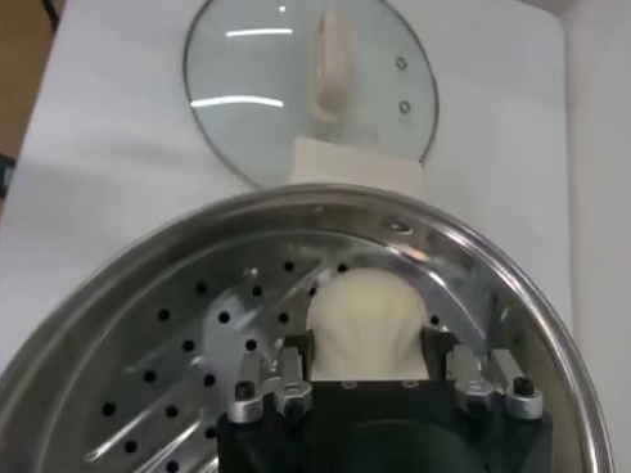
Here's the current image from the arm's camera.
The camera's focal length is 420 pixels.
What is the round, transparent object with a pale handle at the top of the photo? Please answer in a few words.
A glass lid

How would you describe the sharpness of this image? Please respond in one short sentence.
The image is somewhat soft and slightly blurry.

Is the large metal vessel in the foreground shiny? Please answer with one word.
Yes

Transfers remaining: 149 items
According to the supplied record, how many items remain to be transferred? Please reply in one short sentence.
There are 149 items remaining to be transferred.

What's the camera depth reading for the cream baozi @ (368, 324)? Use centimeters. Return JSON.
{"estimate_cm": 22.3}

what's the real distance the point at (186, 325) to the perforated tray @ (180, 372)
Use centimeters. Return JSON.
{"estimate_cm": 2.6}

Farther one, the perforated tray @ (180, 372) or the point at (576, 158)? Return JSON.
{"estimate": "point at (576, 158)"}

